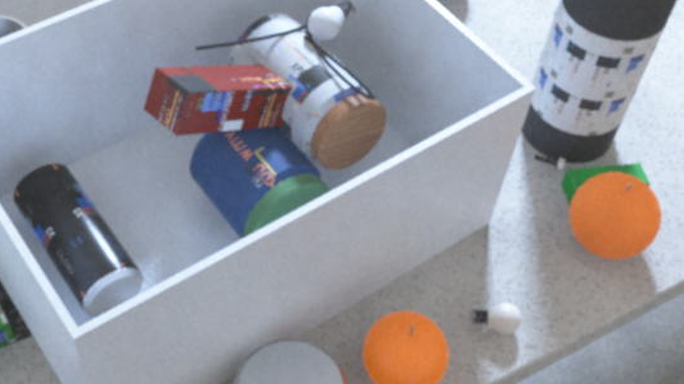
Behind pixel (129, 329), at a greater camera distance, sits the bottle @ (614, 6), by 16.4 cm.
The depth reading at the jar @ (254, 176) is 77.3 cm.
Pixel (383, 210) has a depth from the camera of 71.9 cm.
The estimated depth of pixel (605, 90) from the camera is 84.4 cm.
